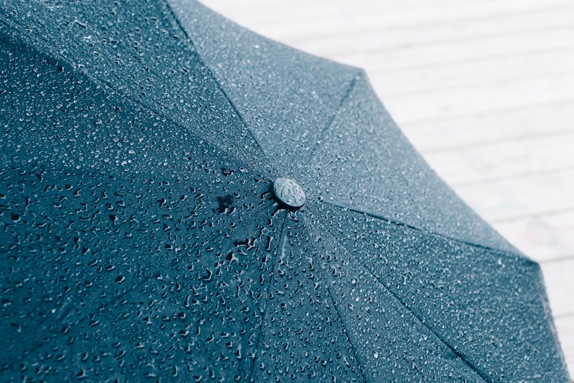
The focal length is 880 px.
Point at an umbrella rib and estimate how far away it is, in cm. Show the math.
Location: (429, 232)
Opposite edges: (324, 202), (532, 261)
Size in the image = sqrt((532 - 324)^2 + (261 - 202)^2) = 216 px
True size: about 38.0 cm
Distance = focal length * true size / size in the image = 880 * 38.0 / 216 = 154.8 cm
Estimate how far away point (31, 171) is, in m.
1.296
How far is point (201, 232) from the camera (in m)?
1.332
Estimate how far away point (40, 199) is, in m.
1.281
